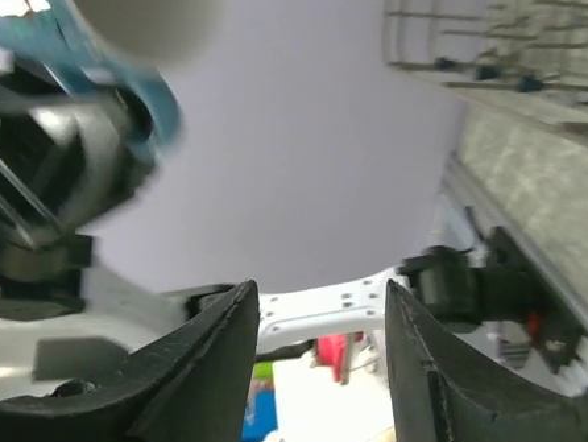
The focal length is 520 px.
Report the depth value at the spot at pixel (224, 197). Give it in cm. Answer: Its depth is about 81.5 centimetres.
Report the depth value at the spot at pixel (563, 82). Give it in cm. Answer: Its depth is about 51.5 centimetres.
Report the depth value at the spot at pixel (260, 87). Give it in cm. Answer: Its depth is about 73.1 centimetres.
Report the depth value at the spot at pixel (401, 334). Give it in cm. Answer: Its depth is about 10.5 centimetres.
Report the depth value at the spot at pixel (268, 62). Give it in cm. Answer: Its depth is about 71.4 centimetres.
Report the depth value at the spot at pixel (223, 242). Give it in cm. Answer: Its depth is about 85.6 centimetres.
